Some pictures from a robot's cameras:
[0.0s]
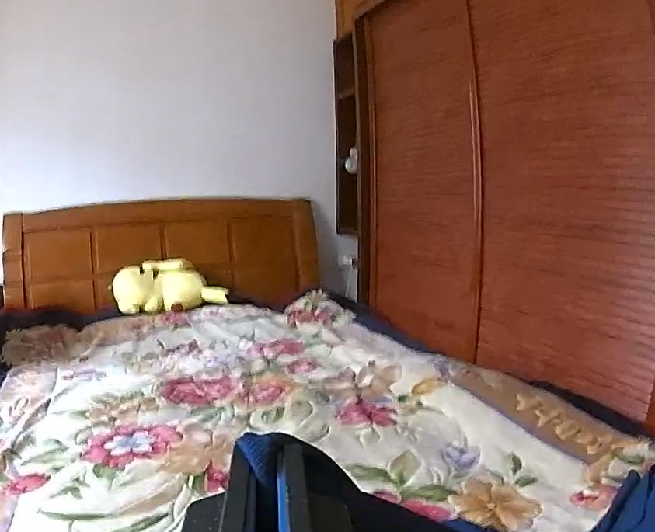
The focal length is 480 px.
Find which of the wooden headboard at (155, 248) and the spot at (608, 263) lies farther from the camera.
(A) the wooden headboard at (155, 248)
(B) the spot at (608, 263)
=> (A)
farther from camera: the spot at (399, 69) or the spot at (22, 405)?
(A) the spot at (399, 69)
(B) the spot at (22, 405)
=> (A)
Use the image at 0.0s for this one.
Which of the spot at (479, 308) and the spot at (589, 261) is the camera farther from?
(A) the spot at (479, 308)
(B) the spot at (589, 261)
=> (A)
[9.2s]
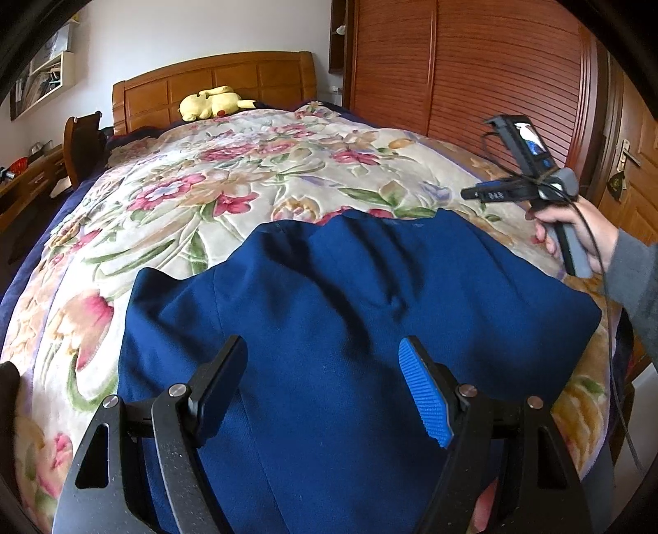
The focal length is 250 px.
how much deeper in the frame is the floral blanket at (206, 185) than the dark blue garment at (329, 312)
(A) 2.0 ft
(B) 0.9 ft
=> (B)
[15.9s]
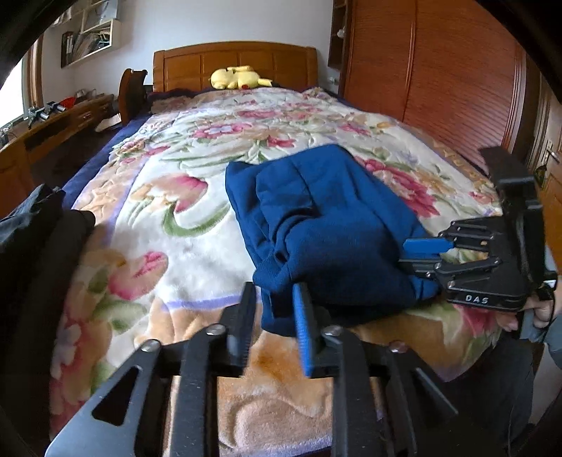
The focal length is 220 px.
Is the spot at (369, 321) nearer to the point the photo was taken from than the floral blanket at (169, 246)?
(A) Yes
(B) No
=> (A)
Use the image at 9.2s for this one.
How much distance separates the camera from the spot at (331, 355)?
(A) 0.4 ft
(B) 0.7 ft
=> (B)
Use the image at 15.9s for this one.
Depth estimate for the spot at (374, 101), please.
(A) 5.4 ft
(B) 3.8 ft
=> (B)
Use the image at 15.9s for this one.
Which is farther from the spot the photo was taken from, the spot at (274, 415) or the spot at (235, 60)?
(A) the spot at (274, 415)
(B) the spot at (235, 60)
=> (B)
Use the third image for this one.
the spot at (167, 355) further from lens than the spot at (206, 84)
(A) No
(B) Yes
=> (A)
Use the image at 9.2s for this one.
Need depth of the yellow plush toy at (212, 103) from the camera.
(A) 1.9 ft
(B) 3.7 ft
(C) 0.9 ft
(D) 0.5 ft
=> (B)
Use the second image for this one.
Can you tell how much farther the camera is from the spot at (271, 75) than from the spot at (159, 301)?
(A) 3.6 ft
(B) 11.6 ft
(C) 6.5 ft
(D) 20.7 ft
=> (A)
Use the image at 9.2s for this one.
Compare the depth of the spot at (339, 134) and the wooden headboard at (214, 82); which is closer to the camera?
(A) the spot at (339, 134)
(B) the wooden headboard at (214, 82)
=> (A)
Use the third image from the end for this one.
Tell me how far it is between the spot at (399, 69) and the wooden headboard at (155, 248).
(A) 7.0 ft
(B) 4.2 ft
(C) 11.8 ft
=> (B)
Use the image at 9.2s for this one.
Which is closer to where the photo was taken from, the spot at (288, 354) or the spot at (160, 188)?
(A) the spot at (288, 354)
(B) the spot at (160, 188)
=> (A)
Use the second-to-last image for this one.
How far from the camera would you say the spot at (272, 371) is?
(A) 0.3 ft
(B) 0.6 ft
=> (B)
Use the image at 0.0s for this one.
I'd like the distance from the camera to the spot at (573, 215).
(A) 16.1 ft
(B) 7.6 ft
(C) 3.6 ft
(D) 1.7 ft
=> (C)
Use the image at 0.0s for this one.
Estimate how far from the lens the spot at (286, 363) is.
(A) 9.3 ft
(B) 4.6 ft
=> (B)
